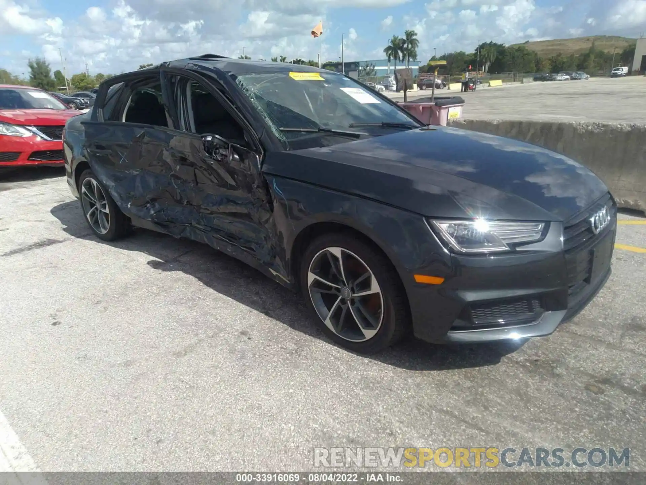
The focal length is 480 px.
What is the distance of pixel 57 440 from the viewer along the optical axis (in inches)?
90.8

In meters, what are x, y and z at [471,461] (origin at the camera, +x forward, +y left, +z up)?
(2.10, -0.65, -0.95)

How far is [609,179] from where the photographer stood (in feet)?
18.4

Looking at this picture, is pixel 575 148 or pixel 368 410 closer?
pixel 368 410

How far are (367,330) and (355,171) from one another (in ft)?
2.98

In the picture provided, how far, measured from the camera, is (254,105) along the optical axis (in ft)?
10.8

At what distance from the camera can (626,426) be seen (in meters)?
2.22

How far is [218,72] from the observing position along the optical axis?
3.55 metres

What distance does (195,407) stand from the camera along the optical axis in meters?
2.49

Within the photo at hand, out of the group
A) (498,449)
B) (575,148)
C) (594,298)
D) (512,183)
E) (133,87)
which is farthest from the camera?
(575,148)

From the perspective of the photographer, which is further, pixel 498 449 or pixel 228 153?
pixel 228 153

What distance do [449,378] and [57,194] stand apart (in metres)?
6.94

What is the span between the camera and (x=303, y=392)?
2562mm

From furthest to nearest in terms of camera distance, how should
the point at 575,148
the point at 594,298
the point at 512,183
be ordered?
the point at 575,148
the point at 594,298
the point at 512,183

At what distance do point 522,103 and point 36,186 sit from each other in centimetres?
2689

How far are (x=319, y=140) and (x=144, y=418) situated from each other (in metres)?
1.94

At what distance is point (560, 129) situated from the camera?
5941mm

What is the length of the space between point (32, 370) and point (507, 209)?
113 inches

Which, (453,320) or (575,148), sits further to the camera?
(575,148)

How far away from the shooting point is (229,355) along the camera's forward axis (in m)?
2.92

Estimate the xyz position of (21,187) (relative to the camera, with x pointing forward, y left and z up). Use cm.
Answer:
(805, 505, 92)

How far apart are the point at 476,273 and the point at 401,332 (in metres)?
0.58

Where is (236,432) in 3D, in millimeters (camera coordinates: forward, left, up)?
(2301, 415, -910)
